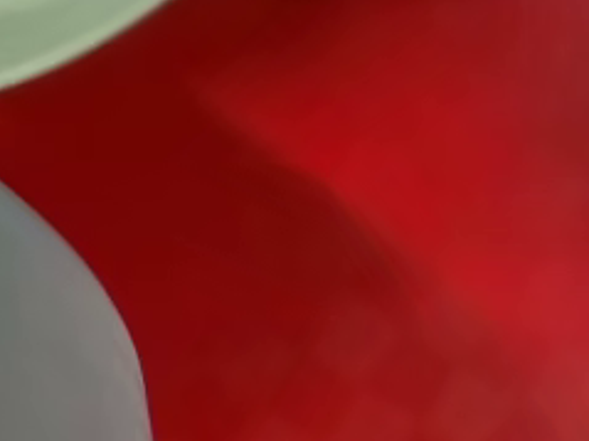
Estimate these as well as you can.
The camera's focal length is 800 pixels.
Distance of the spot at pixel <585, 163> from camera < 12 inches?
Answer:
yes
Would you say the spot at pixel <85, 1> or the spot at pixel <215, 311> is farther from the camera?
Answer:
The spot at pixel <215, 311> is the farther one.
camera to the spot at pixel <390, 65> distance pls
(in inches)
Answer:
That's 5.3 inches.
